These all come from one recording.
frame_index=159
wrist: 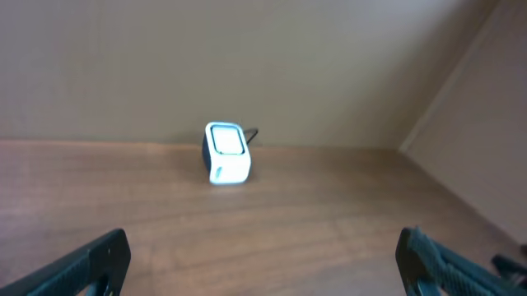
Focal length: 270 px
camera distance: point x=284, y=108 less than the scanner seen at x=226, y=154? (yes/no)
No
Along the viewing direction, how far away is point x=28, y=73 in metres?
0.471 m
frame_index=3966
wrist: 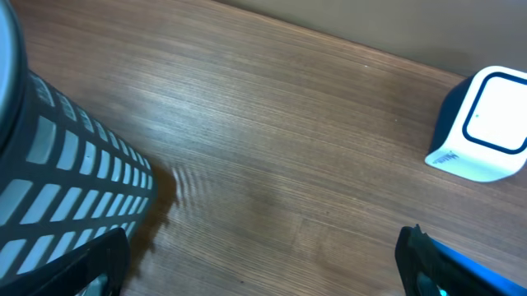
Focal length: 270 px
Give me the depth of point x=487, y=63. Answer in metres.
0.377 m
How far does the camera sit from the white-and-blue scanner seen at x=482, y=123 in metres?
0.309 m
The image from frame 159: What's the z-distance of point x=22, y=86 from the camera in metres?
0.479 m
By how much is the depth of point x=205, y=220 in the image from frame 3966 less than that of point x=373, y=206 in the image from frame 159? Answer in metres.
0.322 m
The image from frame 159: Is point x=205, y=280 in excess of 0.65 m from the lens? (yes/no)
No
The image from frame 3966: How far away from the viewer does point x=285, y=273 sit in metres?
0.344 m
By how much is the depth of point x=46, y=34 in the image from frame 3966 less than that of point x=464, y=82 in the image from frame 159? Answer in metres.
0.440 m
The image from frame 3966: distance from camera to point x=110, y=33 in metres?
0.444 m
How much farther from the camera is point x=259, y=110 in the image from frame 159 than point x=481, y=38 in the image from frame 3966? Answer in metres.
0.367 m
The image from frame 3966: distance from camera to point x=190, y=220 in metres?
0.365 m
